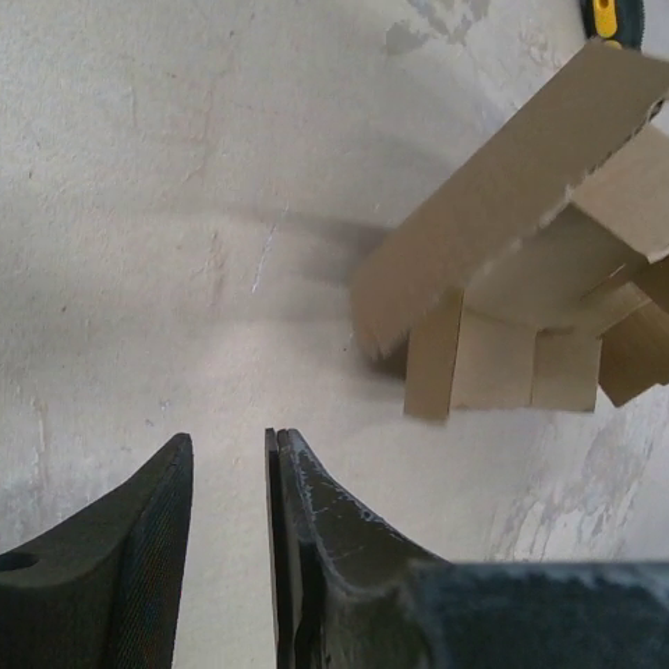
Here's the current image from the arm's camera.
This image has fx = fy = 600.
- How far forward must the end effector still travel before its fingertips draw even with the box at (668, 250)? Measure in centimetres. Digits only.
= 4.4
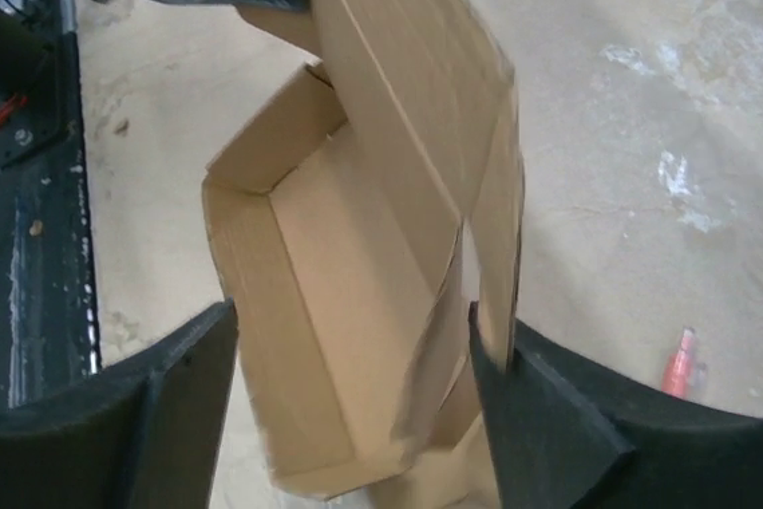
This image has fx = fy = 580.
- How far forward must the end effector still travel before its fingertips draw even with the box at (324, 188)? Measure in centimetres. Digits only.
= 16.5
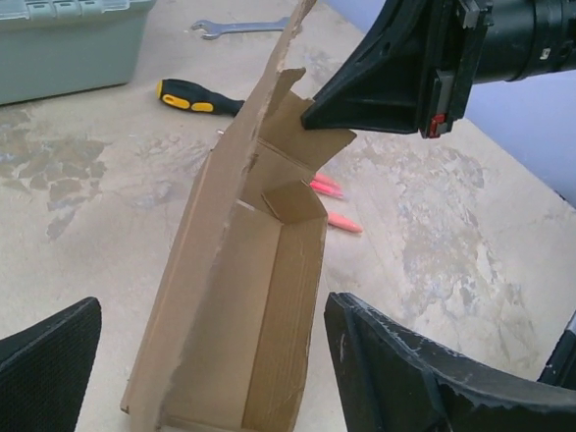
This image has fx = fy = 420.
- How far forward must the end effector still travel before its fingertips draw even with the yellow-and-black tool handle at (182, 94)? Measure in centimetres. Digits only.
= 32.2
